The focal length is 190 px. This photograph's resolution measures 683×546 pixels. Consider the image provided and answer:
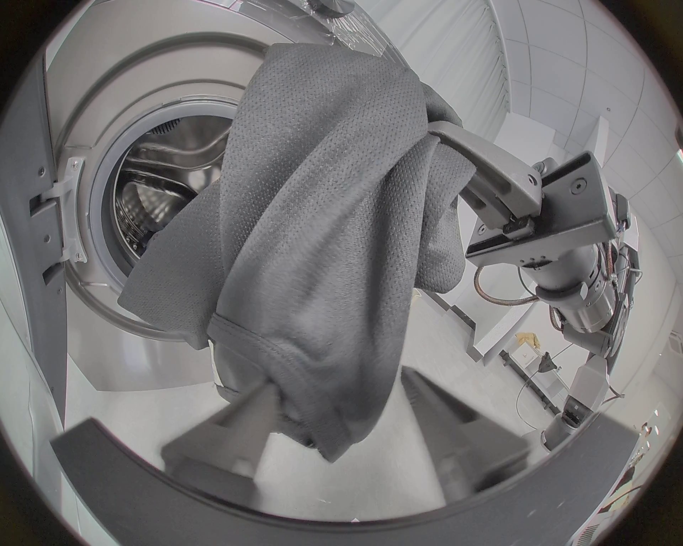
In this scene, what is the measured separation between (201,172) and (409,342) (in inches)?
51.80

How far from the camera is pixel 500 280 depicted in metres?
1.907

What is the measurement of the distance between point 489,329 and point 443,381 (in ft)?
3.014

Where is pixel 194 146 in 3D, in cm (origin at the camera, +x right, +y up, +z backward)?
(-33.3, 28.8, -30.2)

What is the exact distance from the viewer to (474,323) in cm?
214.7

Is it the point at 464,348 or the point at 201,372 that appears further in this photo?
the point at 464,348

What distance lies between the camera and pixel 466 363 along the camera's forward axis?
4.123ft

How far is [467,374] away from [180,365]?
1.650m

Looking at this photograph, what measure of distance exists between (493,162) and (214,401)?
2.159 feet

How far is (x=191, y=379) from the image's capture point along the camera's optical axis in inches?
13.96

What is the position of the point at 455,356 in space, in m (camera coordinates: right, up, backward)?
(0.940, -0.683, -1.270)

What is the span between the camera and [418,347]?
113.2 cm

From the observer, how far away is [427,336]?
132.5 centimetres

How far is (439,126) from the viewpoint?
0.072 metres

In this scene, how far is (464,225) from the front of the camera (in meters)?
2.018

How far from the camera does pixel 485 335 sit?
4.514 feet

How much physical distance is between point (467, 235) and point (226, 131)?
2.471 meters

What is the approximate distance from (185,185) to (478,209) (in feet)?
1.816

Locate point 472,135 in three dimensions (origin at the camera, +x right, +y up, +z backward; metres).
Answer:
(0.068, 0.070, -0.067)
